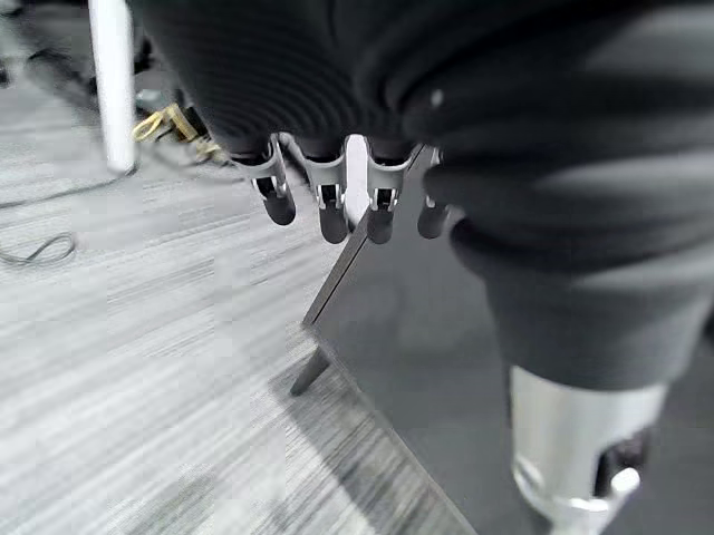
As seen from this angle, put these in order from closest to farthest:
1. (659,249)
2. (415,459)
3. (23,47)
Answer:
(659,249) → (415,459) → (23,47)

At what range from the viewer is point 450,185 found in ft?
0.243

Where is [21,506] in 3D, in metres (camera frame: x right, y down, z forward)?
(-0.426, 0.271, 0.437)

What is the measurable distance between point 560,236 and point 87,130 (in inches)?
40.72

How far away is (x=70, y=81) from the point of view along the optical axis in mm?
845

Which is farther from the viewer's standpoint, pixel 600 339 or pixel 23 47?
pixel 23 47

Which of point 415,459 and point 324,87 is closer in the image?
point 324,87

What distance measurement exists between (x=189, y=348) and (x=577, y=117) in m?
0.681

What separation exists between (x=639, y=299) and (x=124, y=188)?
2.984 ft

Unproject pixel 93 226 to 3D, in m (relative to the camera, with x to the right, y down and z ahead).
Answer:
(-0.514, -0.121, 0.677)

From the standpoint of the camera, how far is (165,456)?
52.7 cm

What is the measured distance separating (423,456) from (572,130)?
0.486 m

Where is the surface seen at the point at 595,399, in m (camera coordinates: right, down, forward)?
(0.056, 0.026, 0.085)

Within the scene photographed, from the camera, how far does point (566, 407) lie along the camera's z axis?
90 millimetres

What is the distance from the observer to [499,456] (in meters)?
0.378

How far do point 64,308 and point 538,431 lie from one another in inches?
28.50

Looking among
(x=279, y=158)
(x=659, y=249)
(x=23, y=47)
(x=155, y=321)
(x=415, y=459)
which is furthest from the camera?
(x=23, y=47)

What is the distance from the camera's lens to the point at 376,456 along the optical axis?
65.6cm

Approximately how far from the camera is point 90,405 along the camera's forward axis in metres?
0.525

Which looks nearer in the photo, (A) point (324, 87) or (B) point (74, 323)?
(A) point (324, 87)

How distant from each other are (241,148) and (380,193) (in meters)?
0.068

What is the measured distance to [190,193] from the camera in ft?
2.680

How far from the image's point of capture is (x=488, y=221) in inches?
2.78
